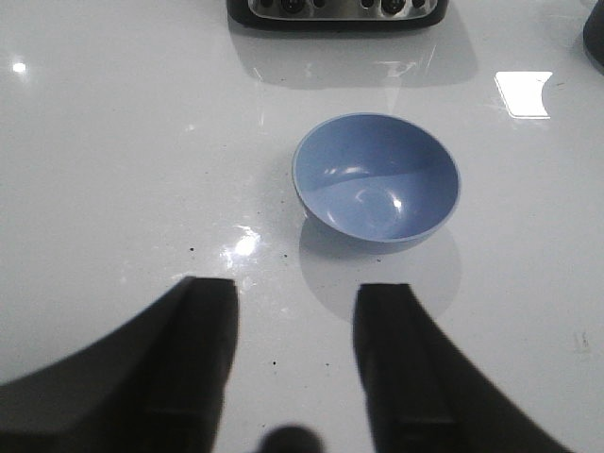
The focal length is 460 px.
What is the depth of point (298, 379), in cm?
32.7
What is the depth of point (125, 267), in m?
0.374
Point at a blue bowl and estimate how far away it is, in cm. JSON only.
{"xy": [374, 176], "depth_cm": 43.5}
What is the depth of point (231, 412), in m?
0.314
